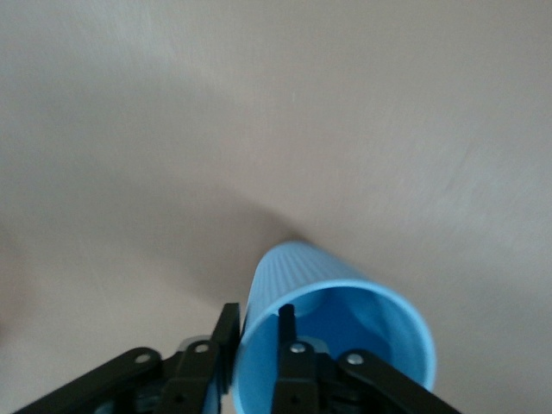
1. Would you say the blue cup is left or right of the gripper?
right
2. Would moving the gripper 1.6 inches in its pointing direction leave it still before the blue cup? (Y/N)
Y
